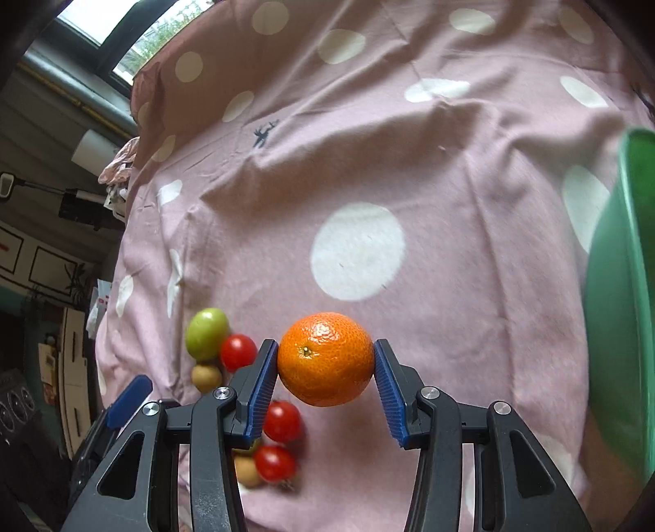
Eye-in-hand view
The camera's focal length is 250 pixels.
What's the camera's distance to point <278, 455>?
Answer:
It's about 0.132 m away.
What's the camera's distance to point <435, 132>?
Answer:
It's about 0.146 m away.
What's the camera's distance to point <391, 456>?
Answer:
It's about 0.120 m away.
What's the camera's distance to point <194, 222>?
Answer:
It's about 0.221 m away.
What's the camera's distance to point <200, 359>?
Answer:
It's about 0.180 m away.
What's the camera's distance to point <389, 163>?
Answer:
It's about 0.166 m away.
